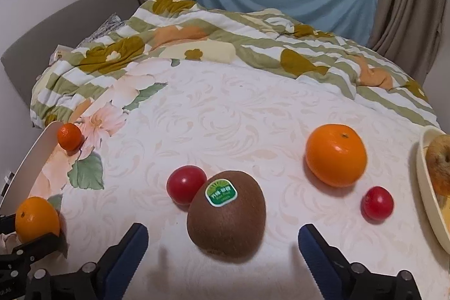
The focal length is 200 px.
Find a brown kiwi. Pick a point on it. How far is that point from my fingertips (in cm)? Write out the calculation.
Where the fingertips would meet: pixel (223, 227), depth ≈ 12.9 cm
Brown kiwi: pixel (226, 213), depth ≈ 11.5 cm
Forward = object depth - fingertip depth = 11.5 - 12.9 = -1.4 cm
Right of the fingertips ≈ 0.2 cm
Down from the fingertips ≈ -1.3 cm
Total distance = √(forward² + right² + down²) = √((-1.4)² + 0.2² + (-1.3)²) = 1.9 cm
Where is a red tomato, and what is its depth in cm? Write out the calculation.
Position in the image: (186, 184)
Opposite edges: (172, 200), (196, 166)
Span in pixels = √((196 - 172)² + (200 - 166)²) = 42 px
Physical span ≈ 3.2 cm
Depth = focal length · physical span / span in pixels = 200 · 3.2 / 42 = 15.2 cm
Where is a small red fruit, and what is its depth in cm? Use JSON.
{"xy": [377, 203], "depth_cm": 12.8}
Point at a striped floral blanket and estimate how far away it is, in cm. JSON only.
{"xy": [222, 37], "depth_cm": 68.5}
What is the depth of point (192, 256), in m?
0.14
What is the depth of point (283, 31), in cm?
75.5
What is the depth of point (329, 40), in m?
0.70
